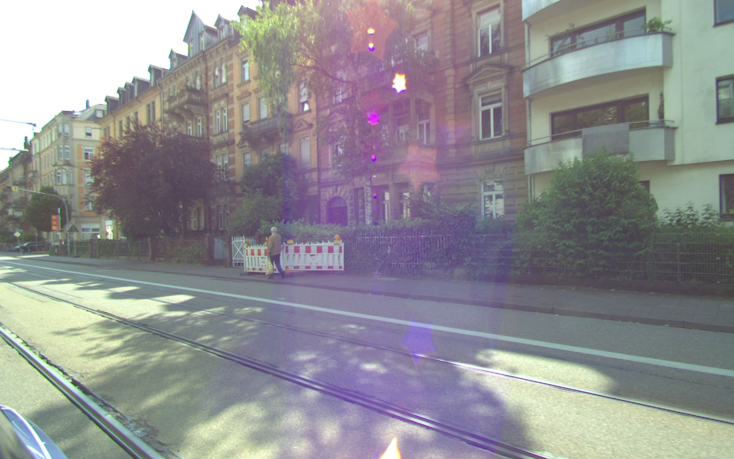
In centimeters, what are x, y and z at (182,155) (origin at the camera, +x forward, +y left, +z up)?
(2628, 1148, 447)

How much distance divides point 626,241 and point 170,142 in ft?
81.7

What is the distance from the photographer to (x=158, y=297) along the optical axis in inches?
429

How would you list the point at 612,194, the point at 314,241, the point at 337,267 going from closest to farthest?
the point at 612,194 → the point at 337,267 → the point at 314,241

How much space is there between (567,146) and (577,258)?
569cm

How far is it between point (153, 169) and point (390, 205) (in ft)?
48.7

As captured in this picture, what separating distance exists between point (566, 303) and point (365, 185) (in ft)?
36.3

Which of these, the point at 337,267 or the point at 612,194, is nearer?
the point at 612,194

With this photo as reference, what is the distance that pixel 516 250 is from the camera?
11.3 meters

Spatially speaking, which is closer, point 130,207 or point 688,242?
point 688,242

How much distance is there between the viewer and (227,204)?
32.2m

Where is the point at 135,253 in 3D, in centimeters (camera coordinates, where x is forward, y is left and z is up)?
(2869, 1570, -158)

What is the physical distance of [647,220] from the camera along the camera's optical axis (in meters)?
9.01

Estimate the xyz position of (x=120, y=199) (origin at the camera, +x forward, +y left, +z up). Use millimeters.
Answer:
(25879, 15119, 1763)

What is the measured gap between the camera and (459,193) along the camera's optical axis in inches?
737

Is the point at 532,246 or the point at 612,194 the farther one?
the point at 532,246

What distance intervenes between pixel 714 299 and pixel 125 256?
1339 inches

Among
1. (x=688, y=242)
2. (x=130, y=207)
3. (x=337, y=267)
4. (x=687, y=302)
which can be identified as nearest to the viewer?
(x=687, y=302)

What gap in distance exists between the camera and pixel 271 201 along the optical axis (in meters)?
23.8

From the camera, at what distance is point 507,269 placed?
38.1 ft

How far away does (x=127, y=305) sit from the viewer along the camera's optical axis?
9.47 meters

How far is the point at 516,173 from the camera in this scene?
17.0m

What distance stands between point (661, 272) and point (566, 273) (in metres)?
1.96
